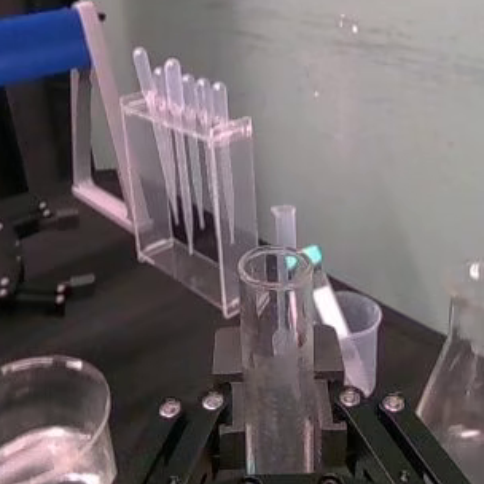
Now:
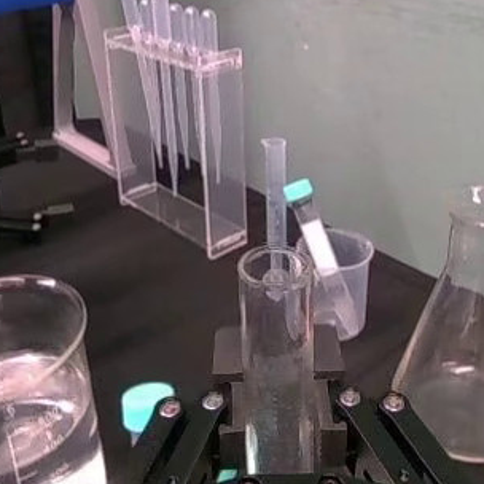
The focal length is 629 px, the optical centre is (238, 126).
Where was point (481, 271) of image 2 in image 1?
[481, 345]
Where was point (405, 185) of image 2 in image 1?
[416, 230]
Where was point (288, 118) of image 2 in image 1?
[301, 163]
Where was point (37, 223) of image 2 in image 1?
[60, 295]
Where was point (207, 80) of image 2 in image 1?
[219, 149]
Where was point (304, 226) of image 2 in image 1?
[315, 292]
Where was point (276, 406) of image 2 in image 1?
moved
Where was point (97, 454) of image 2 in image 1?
out of view
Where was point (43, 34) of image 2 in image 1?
[61, 87]
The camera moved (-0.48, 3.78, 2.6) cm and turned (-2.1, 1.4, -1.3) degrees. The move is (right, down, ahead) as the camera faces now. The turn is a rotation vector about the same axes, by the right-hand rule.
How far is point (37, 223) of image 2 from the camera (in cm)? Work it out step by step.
Match in image 1: (60, 295)
Lens distortion: small
Corrected for the turn = (60, 295) rotated by (2.1, -1.4, 1.3) degrees = (41, 267)
Shift in y = 267 − 223 = 44 px
Pixels from centre = 267 − 126 = 141 px
Depth = (focal length × move down − pixels from centre × move ahead) ÷ shift = (629 × 3.78 − 141 × 2.6) ÷ 44 = (2377.62 − 366.6) ÷ 44 = 2011.02 ÷ 44 = 45.7 cm
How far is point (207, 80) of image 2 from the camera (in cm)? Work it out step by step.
Match in image 1: (219, 149)
Lens distortion: small
Corrected for the turn = (219, 149) rotated by (2.1, -1.4, 1.3) degrees = (203, 125)
Shift in y = 125 − 80 = 45 px
Pixels from centre = 125 − 126 = -1 px
Depth = (focal length × move down − pixels from centre × move ahead) ÷ shift = (629 × 3.78 − (-1) × 2.6) ÷ 45 = (2377.62 − (-2.6)) ÷ 45 = 2380.22 ÷ 45 = 52.9 cm
